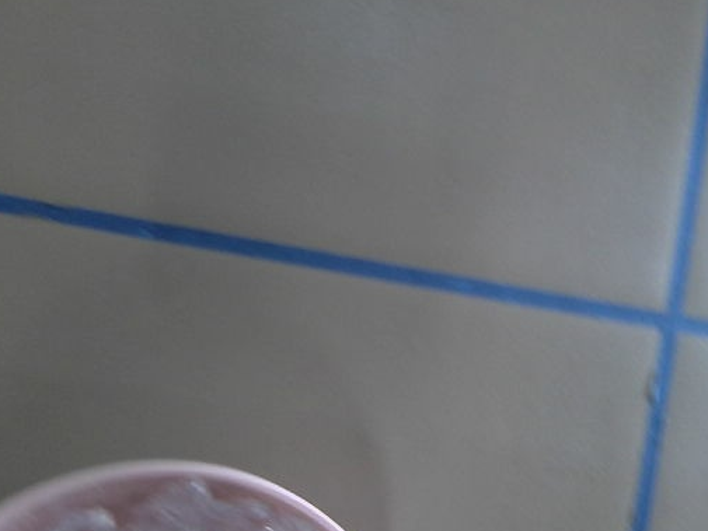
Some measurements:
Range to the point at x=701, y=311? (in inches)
14.4in

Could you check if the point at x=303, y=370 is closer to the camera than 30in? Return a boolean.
true

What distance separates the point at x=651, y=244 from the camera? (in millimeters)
365mm

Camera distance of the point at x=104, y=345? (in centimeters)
33.0cm

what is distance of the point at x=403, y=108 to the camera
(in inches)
14.0in

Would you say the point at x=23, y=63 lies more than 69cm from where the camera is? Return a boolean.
false

